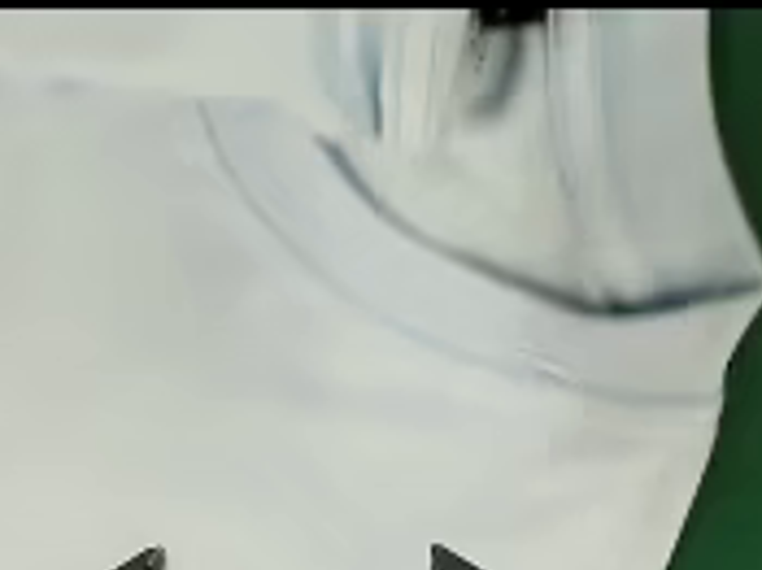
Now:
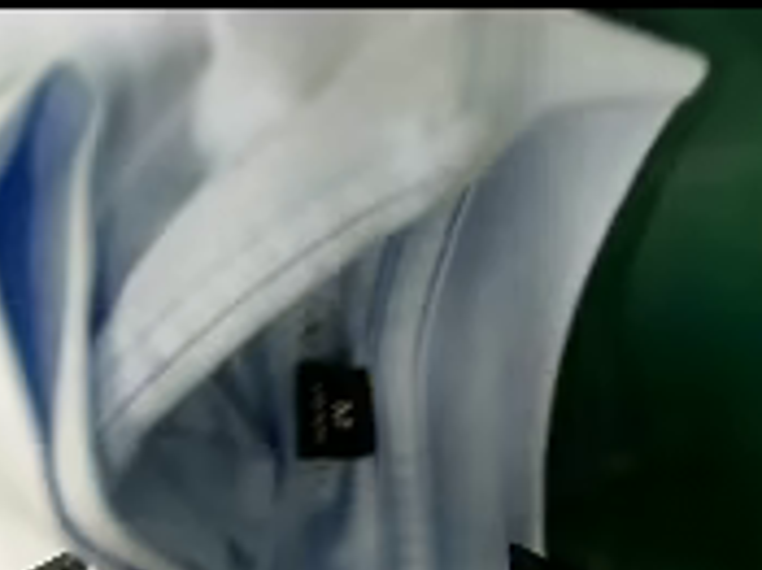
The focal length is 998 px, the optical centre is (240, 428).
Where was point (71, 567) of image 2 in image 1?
on the gripper
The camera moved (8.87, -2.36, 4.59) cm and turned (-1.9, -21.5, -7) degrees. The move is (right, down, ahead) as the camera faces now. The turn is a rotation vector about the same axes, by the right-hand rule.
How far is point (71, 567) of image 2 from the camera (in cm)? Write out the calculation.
In image 1: it moves with the camera, so can't triangulate
Depth by eye ≈ 16.1 cm
